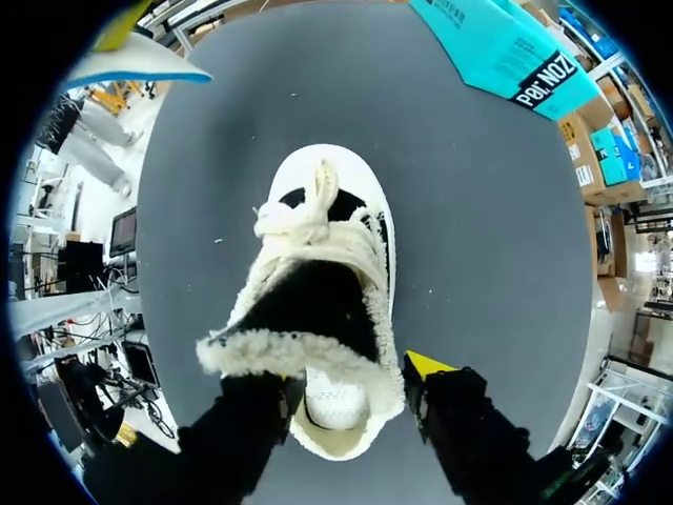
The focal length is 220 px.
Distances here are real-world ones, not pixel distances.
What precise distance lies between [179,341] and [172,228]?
12.3cm

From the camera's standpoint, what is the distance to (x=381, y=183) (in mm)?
188

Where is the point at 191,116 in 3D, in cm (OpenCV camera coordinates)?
(-20.7, -19.8, 17.7)

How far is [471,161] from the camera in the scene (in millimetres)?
192

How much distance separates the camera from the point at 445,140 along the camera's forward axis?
0.191 metres

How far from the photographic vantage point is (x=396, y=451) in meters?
0.190

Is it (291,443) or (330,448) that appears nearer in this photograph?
(330,448)

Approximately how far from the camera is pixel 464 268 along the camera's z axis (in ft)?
0.629

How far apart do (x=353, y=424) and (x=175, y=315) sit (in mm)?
216

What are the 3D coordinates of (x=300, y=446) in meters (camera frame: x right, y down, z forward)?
(-0.058, 0.201, 0.185)

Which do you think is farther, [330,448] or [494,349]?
[494,349]

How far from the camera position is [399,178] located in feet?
0.619

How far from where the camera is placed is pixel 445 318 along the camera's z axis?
191 millimetres

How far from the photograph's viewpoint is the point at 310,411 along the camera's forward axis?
17.2 centimetres

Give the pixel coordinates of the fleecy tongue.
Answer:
(304, 355)

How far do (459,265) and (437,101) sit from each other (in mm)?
195

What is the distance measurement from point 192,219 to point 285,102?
0.521 ft
